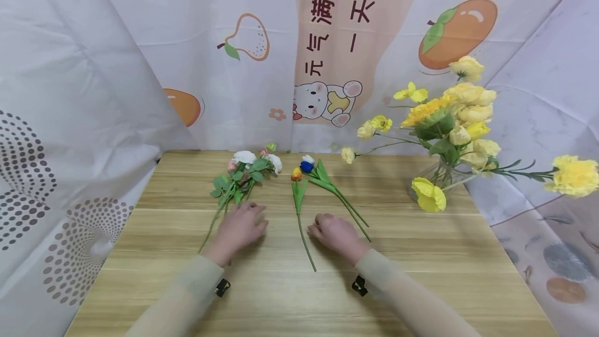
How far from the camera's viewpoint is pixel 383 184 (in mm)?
699

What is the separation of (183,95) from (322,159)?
462 mm

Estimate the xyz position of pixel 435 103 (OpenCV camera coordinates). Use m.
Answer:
(0.255, -0.131, 0.396)

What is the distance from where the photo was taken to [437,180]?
631 mm

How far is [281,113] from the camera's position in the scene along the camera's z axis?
61.2cm

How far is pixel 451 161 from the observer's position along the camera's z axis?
522 mm

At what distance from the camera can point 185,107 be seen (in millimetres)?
566

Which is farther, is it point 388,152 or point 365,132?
point 388,152

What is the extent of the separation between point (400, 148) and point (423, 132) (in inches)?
12.79

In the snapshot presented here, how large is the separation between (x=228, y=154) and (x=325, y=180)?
0.350 m

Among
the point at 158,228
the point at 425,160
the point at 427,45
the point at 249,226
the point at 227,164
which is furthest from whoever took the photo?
the point at 425,160

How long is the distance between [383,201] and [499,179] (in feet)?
1.036

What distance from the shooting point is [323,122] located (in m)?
0.675

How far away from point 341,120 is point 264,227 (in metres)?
0.407

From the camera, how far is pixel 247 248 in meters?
0.554

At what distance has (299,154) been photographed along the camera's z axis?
775 mm

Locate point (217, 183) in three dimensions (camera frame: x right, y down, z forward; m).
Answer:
(-0.240, 0.051, 0.670)

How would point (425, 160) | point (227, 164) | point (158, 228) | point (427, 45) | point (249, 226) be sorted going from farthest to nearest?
point (425, 160)
point (227, 164)
point (158, 228)
point (427, 45)
point (249, 226)

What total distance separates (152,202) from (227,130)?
319 millimetres

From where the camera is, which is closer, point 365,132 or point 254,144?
point 365,132

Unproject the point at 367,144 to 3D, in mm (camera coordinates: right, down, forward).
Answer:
(245, -91, 742)

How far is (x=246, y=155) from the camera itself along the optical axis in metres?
0.645
